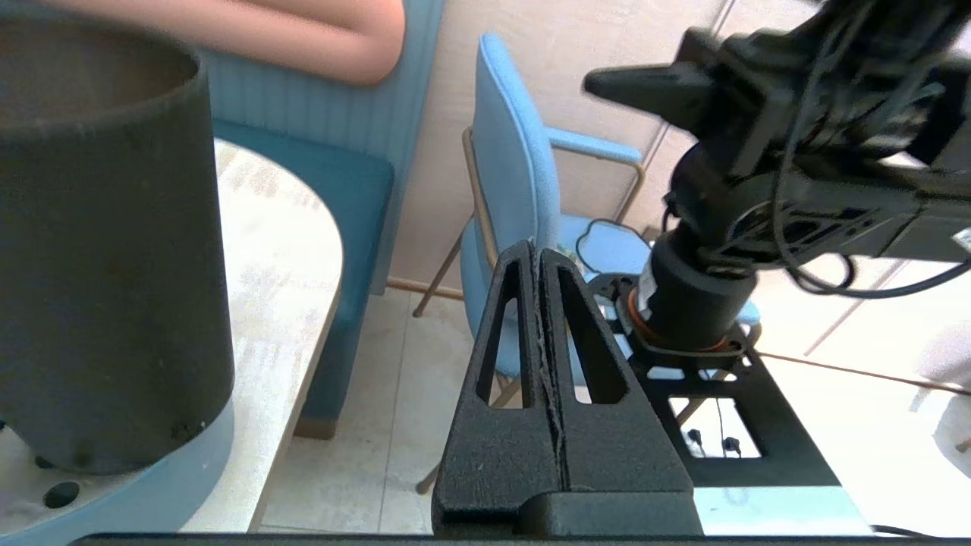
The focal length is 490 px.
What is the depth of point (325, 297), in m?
0.303
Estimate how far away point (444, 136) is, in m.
1.169
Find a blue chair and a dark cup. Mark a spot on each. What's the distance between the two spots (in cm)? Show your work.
Blue chair: pixel (523, 189), depth ≈ 61.8 cm
Dark cup: pixel (106, 265), depth ≈ 11.1 cm
Gap in the image plane ≈ 17.5 cm
Depth gap = 61.8 − 11.1 = 50.7 cm
Straight-line distance = √(gap in the image plane² + depth gap²) = √(17.5² + 50.7²) = 53.6 cm
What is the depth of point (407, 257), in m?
1.394
